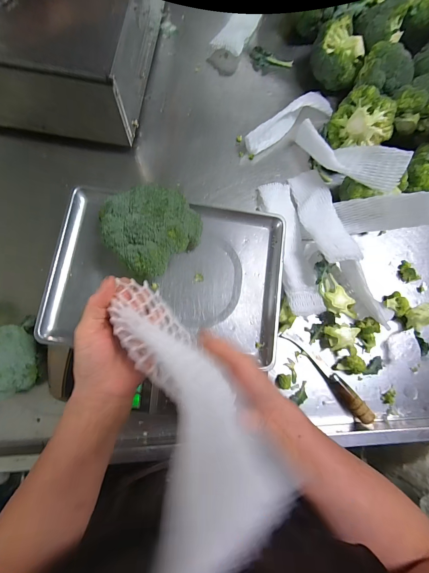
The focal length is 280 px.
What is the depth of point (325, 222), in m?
0.51
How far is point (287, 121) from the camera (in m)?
0.56
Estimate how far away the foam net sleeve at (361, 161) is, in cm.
52.1
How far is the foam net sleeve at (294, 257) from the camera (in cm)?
53.5
